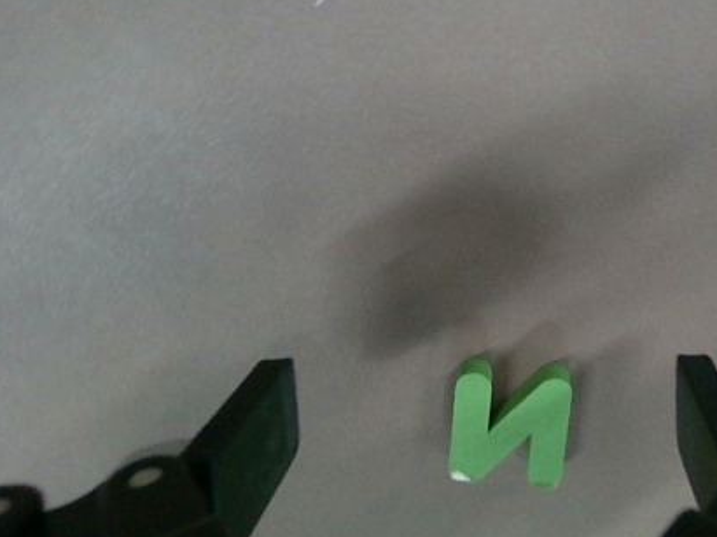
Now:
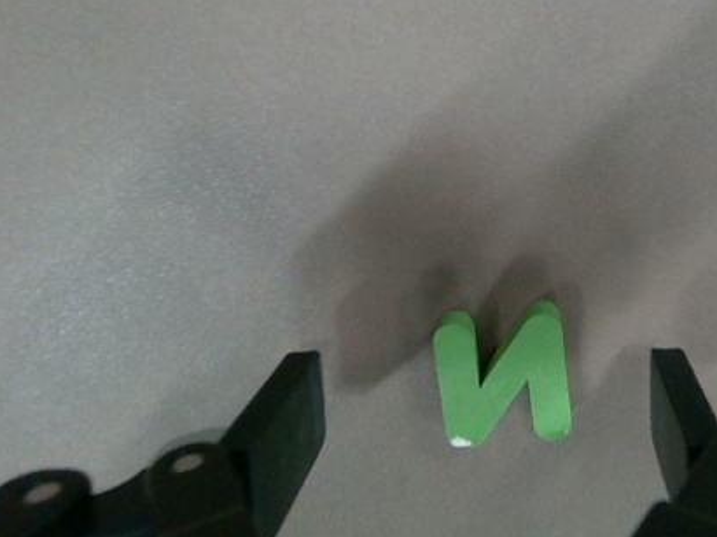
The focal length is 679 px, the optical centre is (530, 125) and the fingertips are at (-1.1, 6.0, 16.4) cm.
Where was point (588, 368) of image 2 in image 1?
[585, 429]
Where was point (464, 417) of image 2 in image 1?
[468, 455]
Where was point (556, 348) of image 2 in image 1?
[563, 411]
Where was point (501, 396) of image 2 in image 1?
[504, 443]
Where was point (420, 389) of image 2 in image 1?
[431, 419]
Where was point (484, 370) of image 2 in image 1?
[494, 417]
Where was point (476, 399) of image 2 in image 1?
[482, 442]
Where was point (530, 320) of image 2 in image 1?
[543, 383]
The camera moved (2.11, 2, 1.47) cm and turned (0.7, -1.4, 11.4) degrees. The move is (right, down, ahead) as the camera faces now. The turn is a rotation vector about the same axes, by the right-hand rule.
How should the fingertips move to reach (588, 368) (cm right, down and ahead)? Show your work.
Match in image 1: (585, 429)
Lens distortion: small
Without the rotation = (585, 429) rotated by (-0.7, 1.4, -11.4) degrees = (662, 421)
Disparity in x = 662 - 588 = 74 px
Pixels from centre = 662 - 530 = 132 px
Depth = (focal length × move right - pixels from centre × move ahead) / disparity = (679 × 2.11 - 132 × 1.47) / 74 = (1432.69 - 194.04) / 74 = 1238.65 / 74 = 16.7 cm
Right of the camera = (x - centre x) × depth / focal length = (588 - 530) × 16.7 / 679 = 1.4 cm
Down from the camera = (y - centre y) × depth / focal length = (368 - 125) × 16.7 / 679 = 6.0 cm
Offset = (right, down, depth) - fingertips = (1.4, 6.0, 16.7) - (-1.1, 6.0, 16.4) = (2.5, 0.0, 0.3) cm
Between the fingers? maybe
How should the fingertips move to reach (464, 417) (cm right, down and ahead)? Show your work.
Match in image 1: (468, 455)
Lens distortion: small
Without the rotation = (468, 455) rotated by (-0.7, 1.4, -11.4) degrees = (552, 469)
Disparity in x = 552 - 464 = 88 px
Pixels from centre = 552 - 530 = 22 px
Depth = (focal length × move right - pixels from centre × move ahead) / disparity = (679 × 2.11 - 22 × 1.47) / 88 = (1432.69 - 32.34) / 88 = 1400.35 / 88 = 15.9 cm
Right of the camera = (x - centre x) × depth / focal length = (464 - 530) × 15.9 / 679 = -1.5 cm
Down from the camera = (y - centre y) × depth / focal length = (417 - 125) × 15.9 / 679 = 6.8 cm
Offset = (right, down, depth) - fingertips = (-1.5, 6.8, 15.9) - (-1.1, 6.0, 16.4) = (-0.4, 0.8, -0.5) cm
Between the fingers? yes
